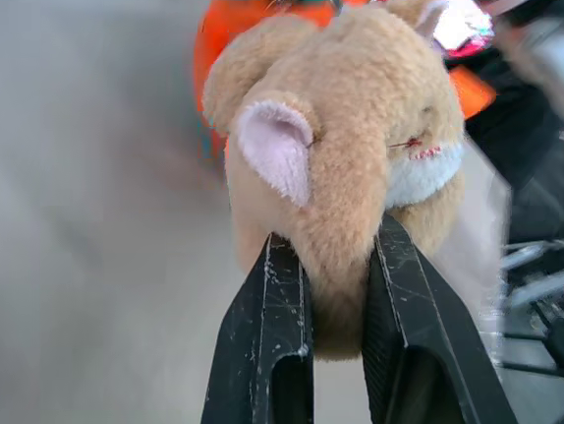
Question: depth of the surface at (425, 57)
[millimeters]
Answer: 86 millimeters

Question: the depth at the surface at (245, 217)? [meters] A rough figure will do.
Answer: 0.09 meters

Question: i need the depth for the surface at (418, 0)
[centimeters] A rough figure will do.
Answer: 11 centimeters

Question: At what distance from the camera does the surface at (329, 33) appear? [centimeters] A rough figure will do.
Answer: 9 centimeters

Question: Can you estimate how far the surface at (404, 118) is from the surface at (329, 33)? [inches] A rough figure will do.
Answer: 1 inch

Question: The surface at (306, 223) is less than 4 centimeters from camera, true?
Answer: No

